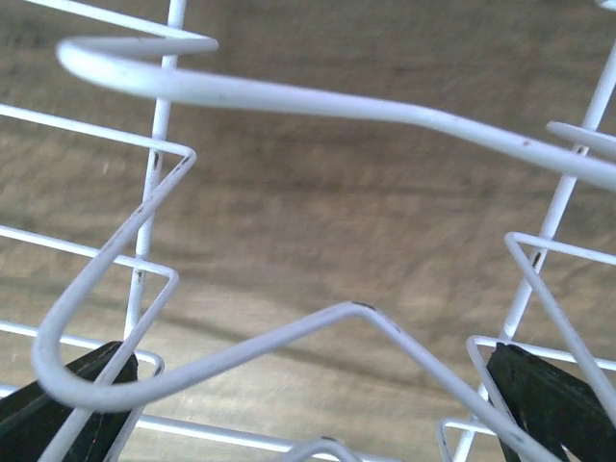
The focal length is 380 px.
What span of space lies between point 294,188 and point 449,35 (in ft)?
0.221

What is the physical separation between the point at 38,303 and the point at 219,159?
3.38 inches

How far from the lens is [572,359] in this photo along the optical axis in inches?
5.33

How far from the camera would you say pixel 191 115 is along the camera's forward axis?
4.73 inches

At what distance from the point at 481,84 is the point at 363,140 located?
0.041 metres

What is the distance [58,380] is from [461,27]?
0.449 ft

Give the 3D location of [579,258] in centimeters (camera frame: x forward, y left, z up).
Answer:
(12.9, -9.5, -1.0)

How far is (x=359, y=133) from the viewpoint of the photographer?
0.396 ft

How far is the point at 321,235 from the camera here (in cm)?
12.8

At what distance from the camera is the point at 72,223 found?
5.05 inches

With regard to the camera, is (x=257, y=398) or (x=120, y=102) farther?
(x=257, y=398)

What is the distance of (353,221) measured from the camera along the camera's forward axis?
0.417ft

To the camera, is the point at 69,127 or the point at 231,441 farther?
the point at 231,441

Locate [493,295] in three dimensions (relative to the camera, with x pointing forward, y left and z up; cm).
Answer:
(13.2, -6.6, -2.3)

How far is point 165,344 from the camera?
138mm

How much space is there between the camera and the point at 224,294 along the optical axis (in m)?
0.133

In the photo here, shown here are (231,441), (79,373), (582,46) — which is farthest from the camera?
(231,441)
